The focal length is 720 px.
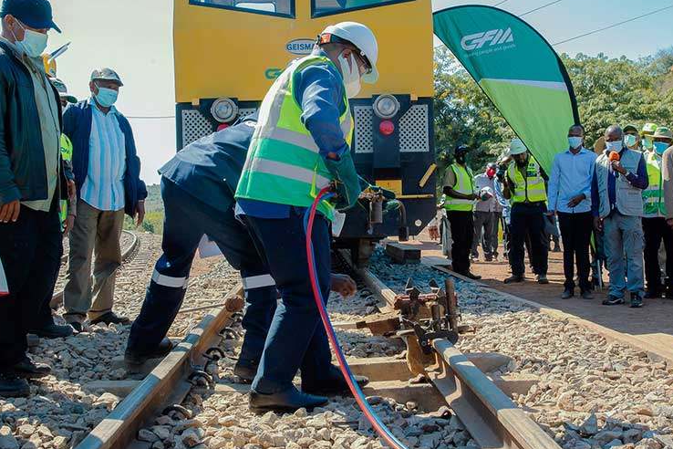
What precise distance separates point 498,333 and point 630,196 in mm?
2956

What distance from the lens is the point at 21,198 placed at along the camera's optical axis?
12.4ft

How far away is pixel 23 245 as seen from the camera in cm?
384

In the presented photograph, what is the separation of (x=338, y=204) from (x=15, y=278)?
181 cm

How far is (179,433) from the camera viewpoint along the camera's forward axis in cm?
312

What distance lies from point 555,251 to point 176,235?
12098mm

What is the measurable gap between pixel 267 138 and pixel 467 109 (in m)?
22.4

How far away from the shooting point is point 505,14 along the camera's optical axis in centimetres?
1050

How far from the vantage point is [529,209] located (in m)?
9.49

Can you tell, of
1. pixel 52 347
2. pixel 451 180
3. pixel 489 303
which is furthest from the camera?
pixel 451 180

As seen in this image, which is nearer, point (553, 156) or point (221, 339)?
point (221, 339)

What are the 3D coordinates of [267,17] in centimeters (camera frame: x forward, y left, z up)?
(796, 77, 232)

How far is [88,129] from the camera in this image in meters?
5.61

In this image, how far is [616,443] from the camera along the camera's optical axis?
2.92m

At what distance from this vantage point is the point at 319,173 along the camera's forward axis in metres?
3.45

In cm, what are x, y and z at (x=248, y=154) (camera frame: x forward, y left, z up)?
(348, 43, 34)

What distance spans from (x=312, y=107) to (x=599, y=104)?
72.9ft

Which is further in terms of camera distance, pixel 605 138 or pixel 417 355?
pixel 605 138

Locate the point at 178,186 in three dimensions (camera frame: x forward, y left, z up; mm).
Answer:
(3814, 849, 203)

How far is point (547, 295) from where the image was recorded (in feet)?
27.0

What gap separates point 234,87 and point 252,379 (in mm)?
4532

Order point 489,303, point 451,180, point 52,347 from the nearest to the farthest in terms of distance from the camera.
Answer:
point 52,347, point 489,303, point 451,180
